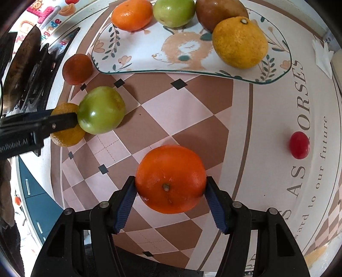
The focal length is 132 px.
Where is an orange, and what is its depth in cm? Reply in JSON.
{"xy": [171, 179], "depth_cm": 8.8}
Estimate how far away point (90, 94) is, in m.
0.11
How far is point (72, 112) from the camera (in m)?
0.12
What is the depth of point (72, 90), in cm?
18.4
